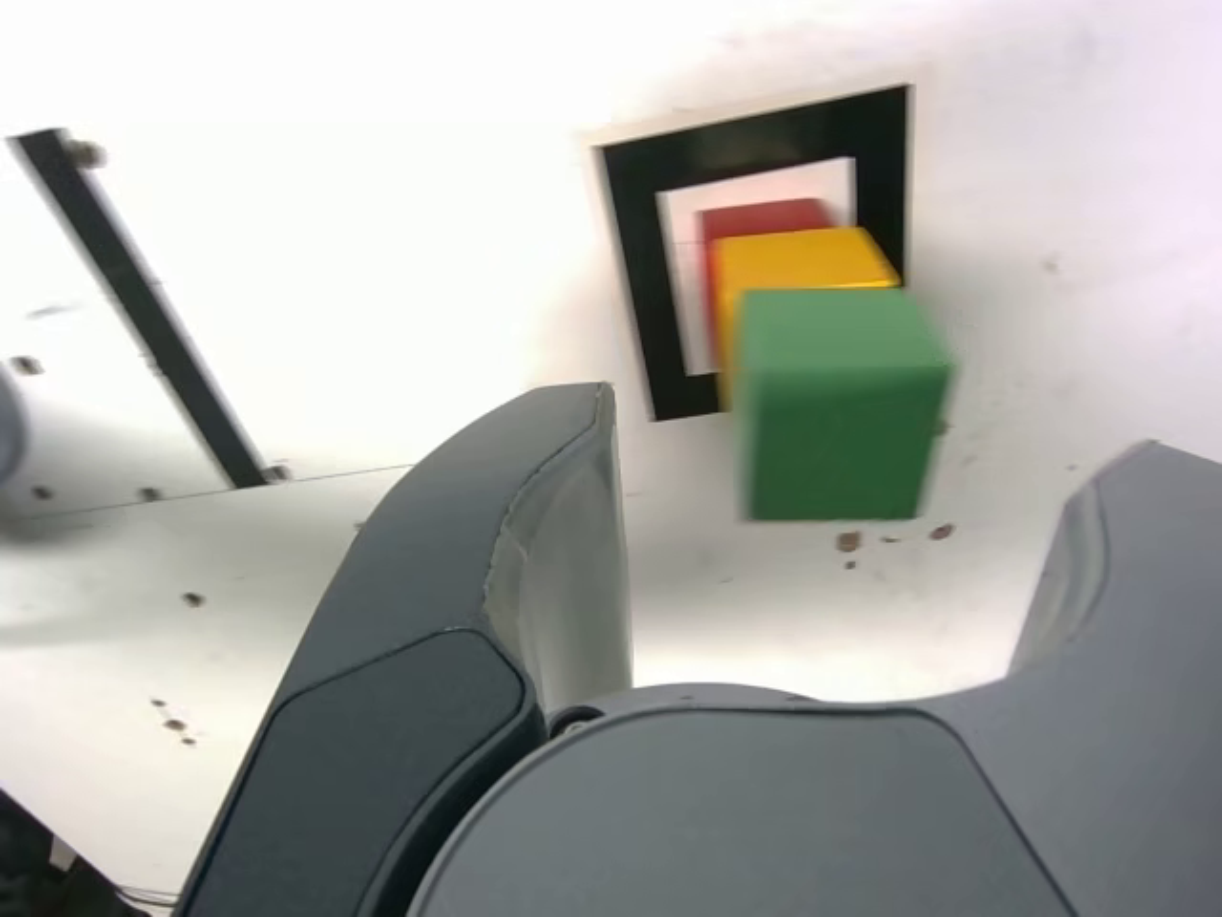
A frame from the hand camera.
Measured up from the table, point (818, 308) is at 9 cm.
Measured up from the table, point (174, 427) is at 0 cm.
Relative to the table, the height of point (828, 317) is 10 cm.
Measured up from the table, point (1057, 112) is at 0 cm.
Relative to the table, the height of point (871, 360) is 12 cm.
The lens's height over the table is 25 cm.
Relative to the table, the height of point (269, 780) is 22 cm.
